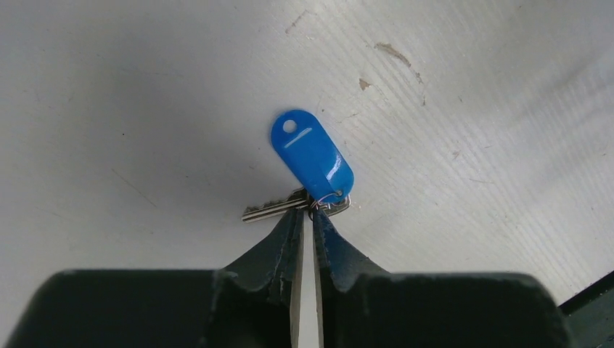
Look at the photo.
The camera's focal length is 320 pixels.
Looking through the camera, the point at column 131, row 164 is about 132 mm away.
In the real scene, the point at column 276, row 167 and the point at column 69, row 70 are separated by 84 mm, point to point.
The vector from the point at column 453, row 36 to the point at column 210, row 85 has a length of 97 mm.
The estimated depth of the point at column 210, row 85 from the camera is 121 mm.
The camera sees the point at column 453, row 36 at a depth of 124 mm.
